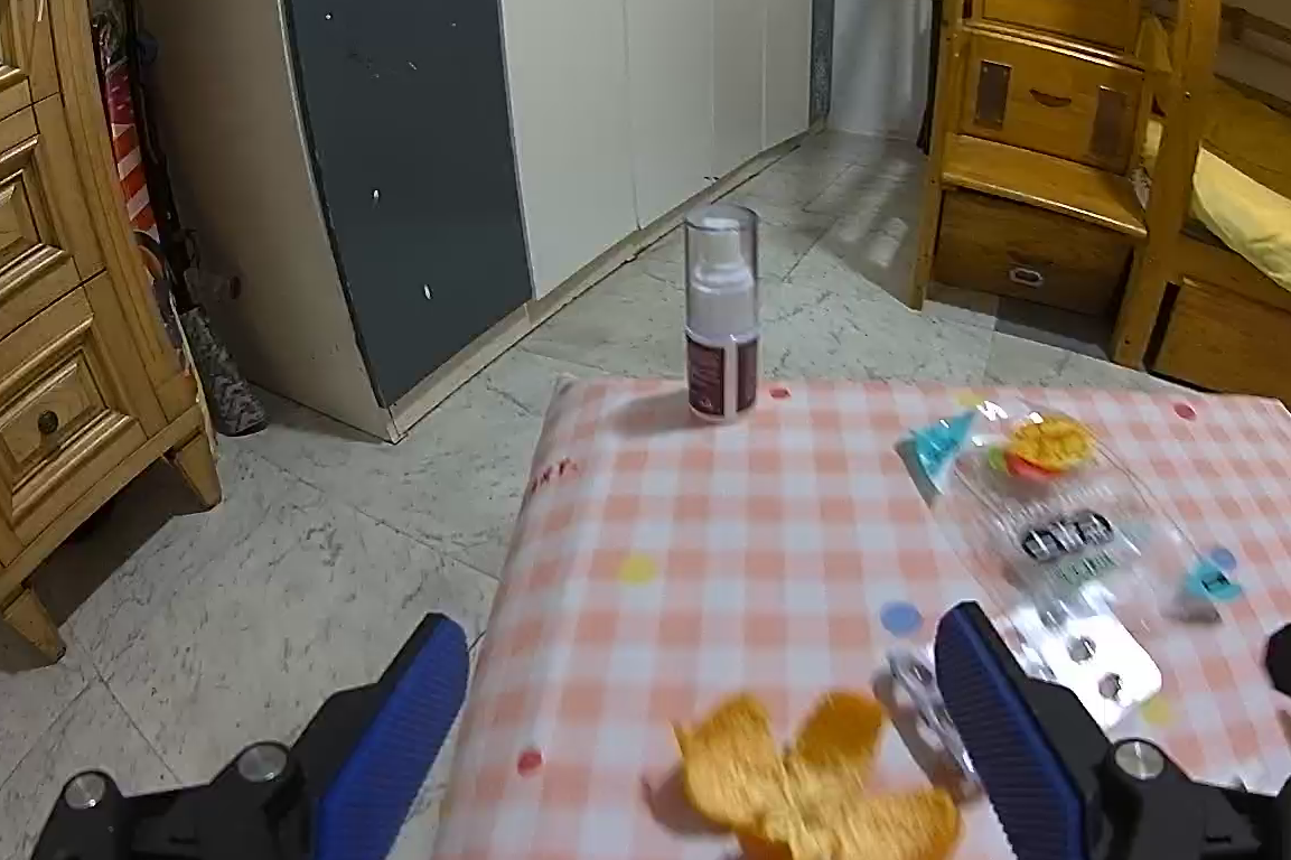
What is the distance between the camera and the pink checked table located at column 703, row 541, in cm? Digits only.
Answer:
26
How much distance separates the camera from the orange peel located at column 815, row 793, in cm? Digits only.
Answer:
18
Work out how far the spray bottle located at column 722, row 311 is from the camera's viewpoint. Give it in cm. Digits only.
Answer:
29
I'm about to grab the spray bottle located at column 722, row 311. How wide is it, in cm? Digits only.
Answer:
3
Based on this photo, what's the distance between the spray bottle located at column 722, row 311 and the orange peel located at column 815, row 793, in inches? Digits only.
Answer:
8
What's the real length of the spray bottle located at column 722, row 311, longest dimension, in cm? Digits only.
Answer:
10
